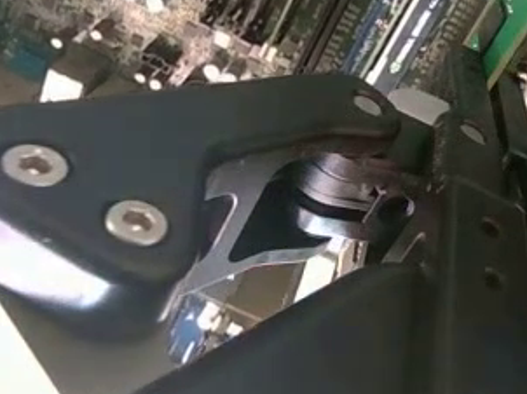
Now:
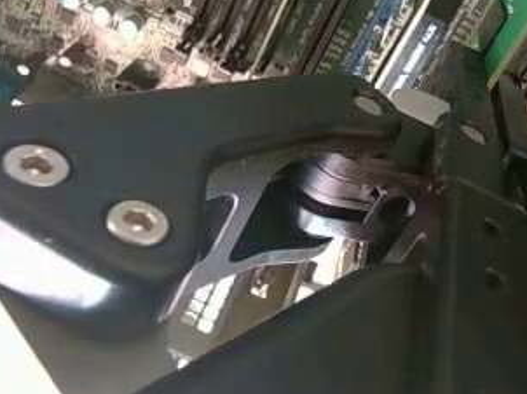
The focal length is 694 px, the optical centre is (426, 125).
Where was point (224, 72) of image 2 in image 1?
[243, 43]
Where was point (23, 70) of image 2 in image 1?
[57, 43]
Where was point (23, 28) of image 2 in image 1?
[56, 5]
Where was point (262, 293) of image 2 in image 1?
hidden
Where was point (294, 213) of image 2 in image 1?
on the gripper
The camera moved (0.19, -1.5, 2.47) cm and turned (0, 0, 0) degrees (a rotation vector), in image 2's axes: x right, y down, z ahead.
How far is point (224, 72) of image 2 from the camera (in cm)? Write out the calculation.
In image 1: (243, 43)
Lens distortion: small
Corrected for the turn = (243, 43) rotated by (0, 0, 0) degrees = (243, 43)
Parallax in y = 43 - 72 = -29 px
Pixels from centre = 43 - 125 = -82 px
Depth = (focal length × move down - pixels from centre × move ahead) / parallax = (694 × (-1.5) - (-82) × 2.47) / (-29) = (-1041 - (-202.54)) / (-29) = -838.46 / (-29) = 28.9 cm
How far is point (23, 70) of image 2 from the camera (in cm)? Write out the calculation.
In image 1: (57, 43)
Lens distortion: small
Corrected for the turn = (57, 43) rotated by (0, 0, 0) degrees = (57, 43)
Parallax in x = 57 - 23 = 34 px
Pixels from centre = 57 - 426 = -369 px
Depth = (focal length × move right - pixels from centre × move ahead) / parallax = (694 × 0.19 - (-369) × 2.47) / 34 = (131.86 - (-911.43)) / 34 = 1043.29 / 34 = 30.7 cm
